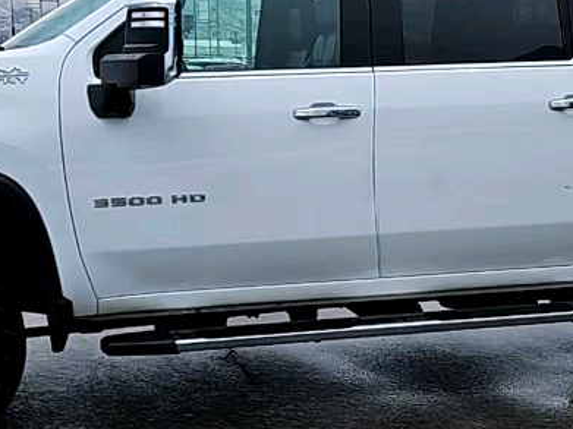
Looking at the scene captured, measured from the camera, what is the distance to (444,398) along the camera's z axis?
21.1 ft

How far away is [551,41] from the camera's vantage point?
19.9 feet

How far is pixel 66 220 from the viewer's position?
5555 millimetres

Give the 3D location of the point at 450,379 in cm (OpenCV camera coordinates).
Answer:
(78, 78, 681)

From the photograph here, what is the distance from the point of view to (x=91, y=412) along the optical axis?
632cm

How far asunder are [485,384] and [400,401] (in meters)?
0.52

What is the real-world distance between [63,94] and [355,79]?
1136 mm

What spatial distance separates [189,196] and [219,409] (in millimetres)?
1147

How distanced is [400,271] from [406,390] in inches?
35.9

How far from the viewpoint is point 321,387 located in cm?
670

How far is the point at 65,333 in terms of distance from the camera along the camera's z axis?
5.82 metres

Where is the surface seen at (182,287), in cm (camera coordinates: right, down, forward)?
(-41, 29, 576)

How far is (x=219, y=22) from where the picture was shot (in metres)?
5.79

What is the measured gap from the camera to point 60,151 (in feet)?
18.1

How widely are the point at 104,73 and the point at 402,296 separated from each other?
4.99ft

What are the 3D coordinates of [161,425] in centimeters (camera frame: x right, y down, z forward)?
(-51, 88, 607)

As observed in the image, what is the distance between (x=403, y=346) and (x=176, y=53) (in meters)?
2.58

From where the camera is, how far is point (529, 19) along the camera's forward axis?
20.0 feet
